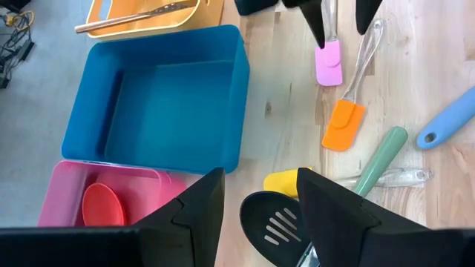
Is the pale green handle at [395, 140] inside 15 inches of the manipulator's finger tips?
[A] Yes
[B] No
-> [A]
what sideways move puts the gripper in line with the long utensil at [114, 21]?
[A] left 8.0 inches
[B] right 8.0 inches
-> [A]
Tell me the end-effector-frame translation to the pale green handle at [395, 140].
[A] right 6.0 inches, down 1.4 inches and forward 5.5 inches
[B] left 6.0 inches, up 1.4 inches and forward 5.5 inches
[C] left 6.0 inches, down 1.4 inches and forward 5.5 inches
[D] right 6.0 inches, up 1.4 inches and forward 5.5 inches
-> [A]
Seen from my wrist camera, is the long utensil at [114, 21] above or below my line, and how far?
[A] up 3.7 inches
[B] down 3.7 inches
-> [A]
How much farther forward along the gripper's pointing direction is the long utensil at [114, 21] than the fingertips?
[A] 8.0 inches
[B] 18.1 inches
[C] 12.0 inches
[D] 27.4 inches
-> [C]
